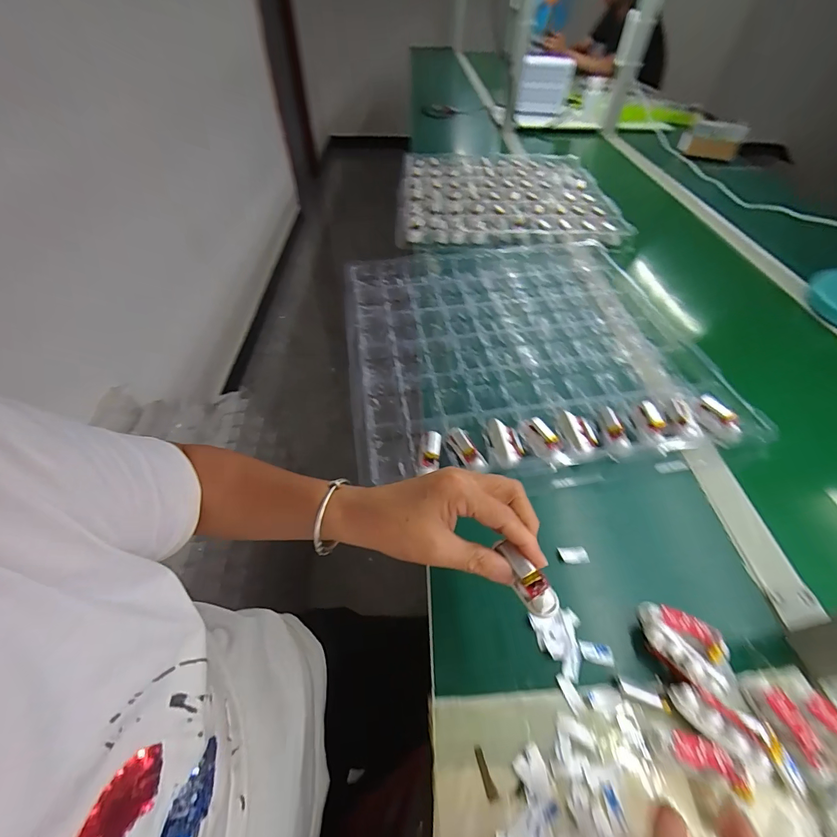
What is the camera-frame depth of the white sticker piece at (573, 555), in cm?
35.9
